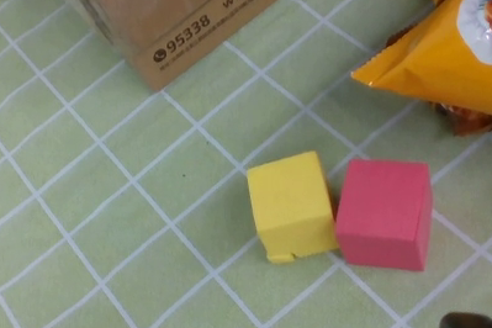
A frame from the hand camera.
Prompt: From the camera's view, to reach the pink block at (385, 209), which way must the yellow cube at (290, 192) travel horizontally?
Response: Right.

Prompt: In terms of width, is the yellow cube at (290, 192) smaller than 6.9 centimeters? Reply YES or NO.
Response: YES.

